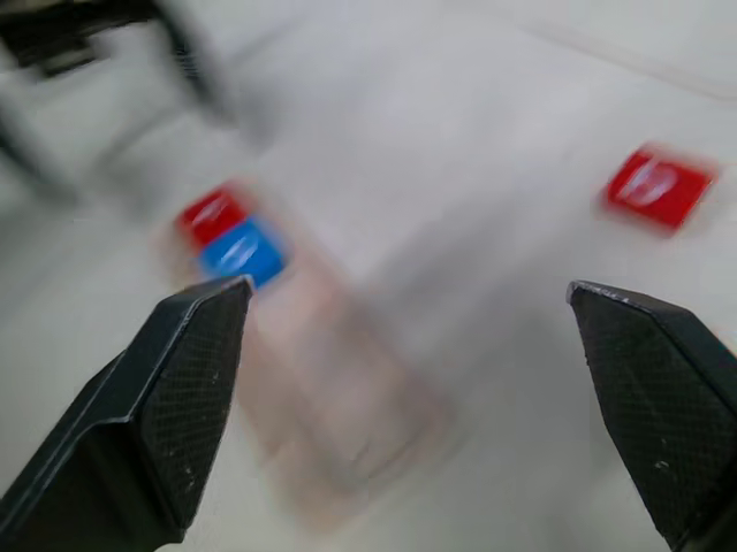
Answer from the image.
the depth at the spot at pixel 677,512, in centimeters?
about 6.7 cm
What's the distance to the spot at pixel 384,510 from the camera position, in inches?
about 5.5 in
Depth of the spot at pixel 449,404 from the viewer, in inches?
about 6.1 in
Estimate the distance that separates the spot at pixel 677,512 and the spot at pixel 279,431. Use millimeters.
about 125 mm
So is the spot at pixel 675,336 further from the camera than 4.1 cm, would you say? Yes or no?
yes
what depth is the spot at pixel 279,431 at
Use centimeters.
about 16.3 cm
